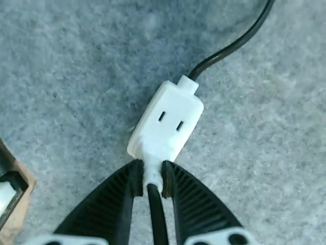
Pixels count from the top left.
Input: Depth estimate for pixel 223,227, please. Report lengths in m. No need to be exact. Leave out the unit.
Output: 0.08
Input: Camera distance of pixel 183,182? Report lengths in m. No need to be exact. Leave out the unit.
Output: 0.11
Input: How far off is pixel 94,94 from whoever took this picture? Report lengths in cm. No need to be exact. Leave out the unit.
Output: 12
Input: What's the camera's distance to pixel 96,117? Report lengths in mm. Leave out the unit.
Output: 124
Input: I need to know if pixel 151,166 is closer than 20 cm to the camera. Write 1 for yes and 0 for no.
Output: 1
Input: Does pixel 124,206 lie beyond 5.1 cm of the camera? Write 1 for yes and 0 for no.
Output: 1
